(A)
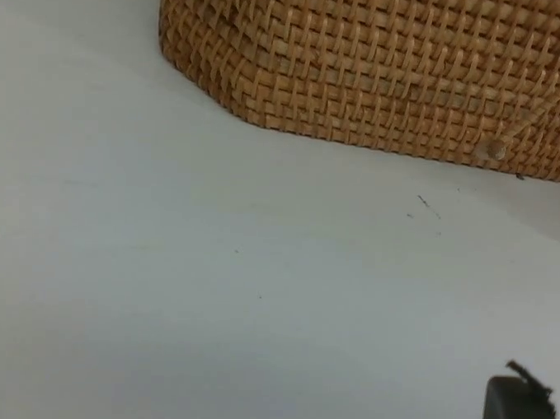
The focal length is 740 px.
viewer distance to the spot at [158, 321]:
24.1 cm
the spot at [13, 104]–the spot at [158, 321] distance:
11.6 cm
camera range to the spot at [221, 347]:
24.0 cm
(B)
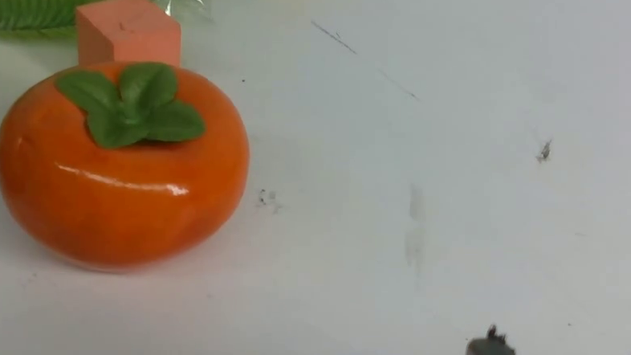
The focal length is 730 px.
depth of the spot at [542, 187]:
35.5 cm
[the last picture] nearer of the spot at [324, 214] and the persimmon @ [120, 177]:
the persimmon @ [120, 177]
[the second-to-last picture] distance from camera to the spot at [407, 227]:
30.7 cm
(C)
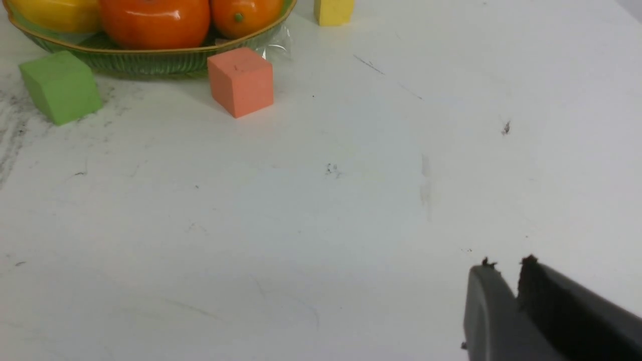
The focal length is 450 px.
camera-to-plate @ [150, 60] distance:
34.6 cm
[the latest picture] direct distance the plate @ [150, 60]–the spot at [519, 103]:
30.5 cm
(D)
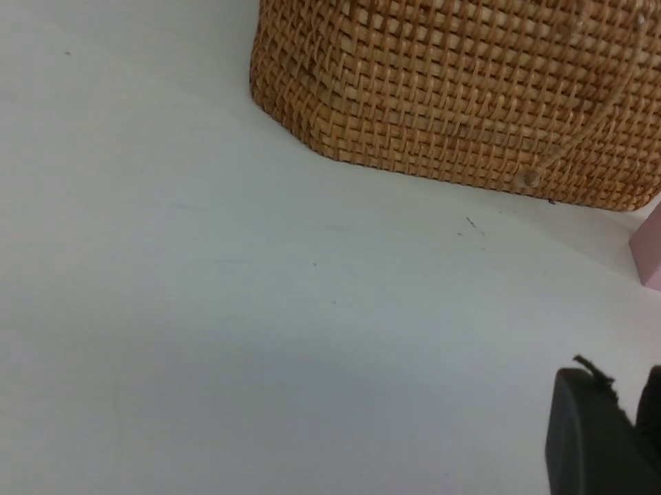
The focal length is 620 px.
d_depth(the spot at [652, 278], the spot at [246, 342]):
7.6 cm
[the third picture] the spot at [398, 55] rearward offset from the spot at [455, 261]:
16.9 cm
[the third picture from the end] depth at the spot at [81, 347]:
24.1 cm
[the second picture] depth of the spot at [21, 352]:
23.5 cm
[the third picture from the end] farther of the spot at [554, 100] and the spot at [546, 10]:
the spot at [546, 10]
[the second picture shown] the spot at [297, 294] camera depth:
27.7 cm
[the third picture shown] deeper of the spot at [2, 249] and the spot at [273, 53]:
the spot at [273, 53]
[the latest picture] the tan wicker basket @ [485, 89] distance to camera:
29.4 cm
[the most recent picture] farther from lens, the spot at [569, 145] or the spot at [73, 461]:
the spot at [569, 145]
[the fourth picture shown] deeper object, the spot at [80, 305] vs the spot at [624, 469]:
the spot at [80, 305]
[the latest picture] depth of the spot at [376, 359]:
24.4 cm
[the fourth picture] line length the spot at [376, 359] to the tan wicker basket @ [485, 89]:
14.2 cm
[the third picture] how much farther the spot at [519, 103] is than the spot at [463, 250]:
12.0 cm
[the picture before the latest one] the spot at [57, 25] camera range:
38.0 cm
